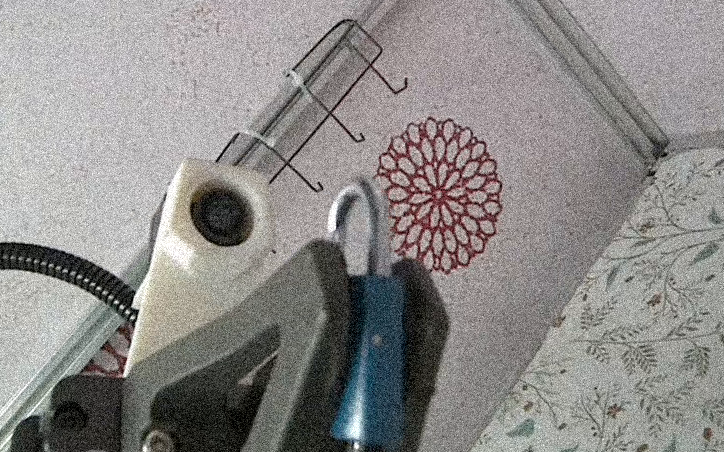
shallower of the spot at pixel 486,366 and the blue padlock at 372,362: the blue padlock at 372,362
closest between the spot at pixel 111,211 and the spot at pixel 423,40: the spot at pixel 111,211
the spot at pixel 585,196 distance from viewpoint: 82.0 cm
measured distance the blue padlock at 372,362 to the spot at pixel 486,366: 69.3 cm
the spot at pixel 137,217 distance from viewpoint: 61.6 cm
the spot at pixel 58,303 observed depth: 58.8 cm
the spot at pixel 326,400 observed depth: 10.4 cm
